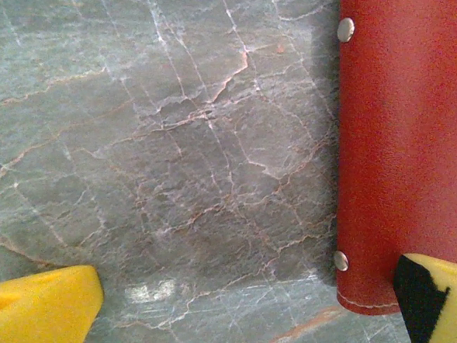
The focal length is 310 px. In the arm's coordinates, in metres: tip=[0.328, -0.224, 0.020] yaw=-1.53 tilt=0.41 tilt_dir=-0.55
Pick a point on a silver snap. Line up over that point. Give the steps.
Silver snap: pixel (346, 26)
Where the gripper would land: (237, 258)
Error right in the image ≈ 0.032 m
Error up in the image ≈ 0.073 m
Image right, in the arm's axes = (cos(yaw), sin(yaw)) = (cos(-1.53), sin(-1.53)) = (0.041, -0.999)
Image up, in the arm's axes = (-sin(yaw), cos(yaw)) = (0.999, 0.041)
Move = error right × image right + error up × image up = 0.032 × (0.041, -0.999) + 0.073 × (0.999, 0.041) = (0.074, -0.029) m
Goal = tip + move = (0.328, -0.224) + (0.074, -0.029) = (0.402, -0.253) m
Length of the move = √(0.074² + (-0.029)²) = 0.079 m
Lined up before moving (within 0.02 m)? 0.079 ≥ 0.02, so no
